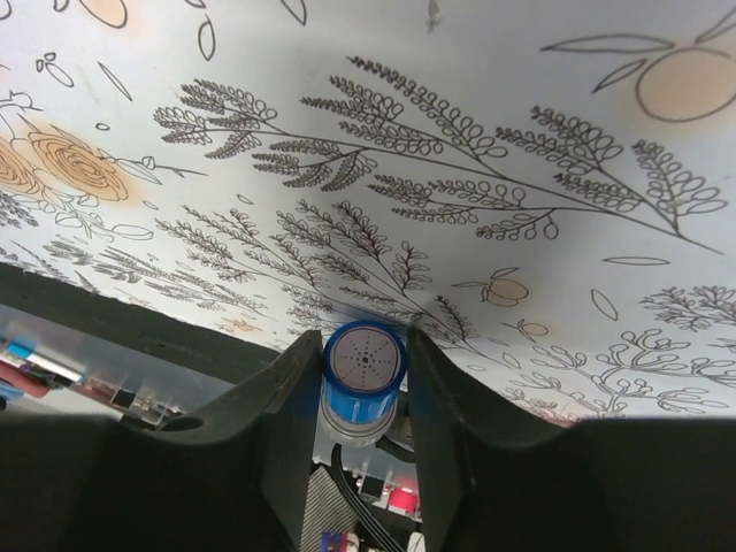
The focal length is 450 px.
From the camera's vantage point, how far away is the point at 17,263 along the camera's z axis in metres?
0.234

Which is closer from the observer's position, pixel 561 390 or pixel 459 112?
pixel 459 112

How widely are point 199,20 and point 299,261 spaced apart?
71mm

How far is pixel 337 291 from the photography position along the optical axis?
14.1cm

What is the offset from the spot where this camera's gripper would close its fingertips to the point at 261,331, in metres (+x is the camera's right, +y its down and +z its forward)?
(-0.047, 0.004, 0.054)

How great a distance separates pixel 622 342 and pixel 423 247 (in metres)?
0.058

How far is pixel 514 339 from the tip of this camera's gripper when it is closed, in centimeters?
4.7

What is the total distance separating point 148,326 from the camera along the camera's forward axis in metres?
0.265

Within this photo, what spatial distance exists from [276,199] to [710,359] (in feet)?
0.367

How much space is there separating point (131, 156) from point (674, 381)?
156 mm

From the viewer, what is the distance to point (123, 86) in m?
0.090

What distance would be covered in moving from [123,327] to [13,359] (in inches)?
20.91

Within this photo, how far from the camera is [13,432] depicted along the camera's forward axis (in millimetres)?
33

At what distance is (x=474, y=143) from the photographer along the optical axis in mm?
75

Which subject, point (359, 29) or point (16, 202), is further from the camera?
point (16, 202)

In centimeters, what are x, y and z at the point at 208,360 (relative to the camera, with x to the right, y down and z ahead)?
(-10.3, 5.1, 29.0)

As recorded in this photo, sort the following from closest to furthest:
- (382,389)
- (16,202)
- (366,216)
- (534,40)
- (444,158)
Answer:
(534,40) → (444,158) → (366,216) → (382,389) → (16,202)

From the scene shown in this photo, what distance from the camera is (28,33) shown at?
0.282 feet

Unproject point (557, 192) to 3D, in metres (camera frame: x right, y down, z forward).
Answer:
(0.033, -0.015, 0.079)

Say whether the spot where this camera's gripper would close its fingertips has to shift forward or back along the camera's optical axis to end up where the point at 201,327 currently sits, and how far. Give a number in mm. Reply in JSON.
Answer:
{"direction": "forward", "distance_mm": 77}

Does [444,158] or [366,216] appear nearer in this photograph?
[444,158]

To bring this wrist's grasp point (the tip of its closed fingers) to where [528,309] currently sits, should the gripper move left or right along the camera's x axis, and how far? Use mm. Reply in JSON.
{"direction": "right", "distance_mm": 42}

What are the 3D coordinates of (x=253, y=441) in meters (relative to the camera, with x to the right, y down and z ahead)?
(-0.015, 0.021, 0.059)

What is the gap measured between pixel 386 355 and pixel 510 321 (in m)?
0.041

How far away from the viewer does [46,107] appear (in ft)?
0.344

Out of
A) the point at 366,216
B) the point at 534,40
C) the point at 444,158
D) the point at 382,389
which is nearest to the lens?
the point at 534,40

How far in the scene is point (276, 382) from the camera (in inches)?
3.79
